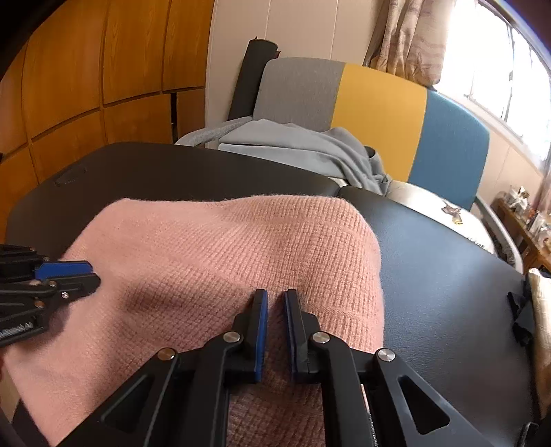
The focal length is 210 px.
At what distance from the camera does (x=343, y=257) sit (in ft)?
0.382

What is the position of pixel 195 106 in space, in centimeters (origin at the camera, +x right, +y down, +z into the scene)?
(-50.0, -86.5, 109.8)

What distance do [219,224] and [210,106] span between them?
1.431 meters

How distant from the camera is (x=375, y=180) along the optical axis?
27.76 inches

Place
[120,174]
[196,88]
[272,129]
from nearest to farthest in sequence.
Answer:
[120,174] < [272,129] < [196,88]

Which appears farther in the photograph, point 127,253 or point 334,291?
point 127,253

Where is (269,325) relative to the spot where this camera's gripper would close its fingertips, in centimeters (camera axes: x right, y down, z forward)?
(-0.3, 0.4, -3.3)

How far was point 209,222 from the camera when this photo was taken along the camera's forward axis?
15.1 centimetres

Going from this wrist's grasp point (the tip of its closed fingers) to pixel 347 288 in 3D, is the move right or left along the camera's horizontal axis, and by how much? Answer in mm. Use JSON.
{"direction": "right", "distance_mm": 37}

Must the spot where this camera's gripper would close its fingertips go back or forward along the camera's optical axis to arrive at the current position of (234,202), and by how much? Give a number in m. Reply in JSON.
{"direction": "forward", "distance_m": 0.046}

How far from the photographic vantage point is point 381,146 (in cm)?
73.3

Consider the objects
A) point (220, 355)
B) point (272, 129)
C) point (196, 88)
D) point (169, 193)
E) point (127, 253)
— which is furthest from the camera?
point (196, 88)

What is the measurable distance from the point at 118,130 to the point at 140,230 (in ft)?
3.277

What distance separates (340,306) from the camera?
9.7 centimetres

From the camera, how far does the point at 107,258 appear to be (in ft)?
0.415

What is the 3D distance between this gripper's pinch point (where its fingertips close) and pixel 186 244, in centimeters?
6.8

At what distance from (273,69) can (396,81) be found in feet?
1.856

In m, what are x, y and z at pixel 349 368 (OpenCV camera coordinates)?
(0.024, 0.040, 0.055)

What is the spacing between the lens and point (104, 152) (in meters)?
0.491

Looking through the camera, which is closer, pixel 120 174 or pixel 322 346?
pixel 322 346

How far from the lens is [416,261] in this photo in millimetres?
235

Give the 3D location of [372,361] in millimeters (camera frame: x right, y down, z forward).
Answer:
(36, 43, 61)

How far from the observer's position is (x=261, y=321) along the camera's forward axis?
0.084 meters

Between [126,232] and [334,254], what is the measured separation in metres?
0.158

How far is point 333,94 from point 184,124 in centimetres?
88.2

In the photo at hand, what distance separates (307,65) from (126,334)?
1.067 m

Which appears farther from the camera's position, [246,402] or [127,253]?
[127,253]
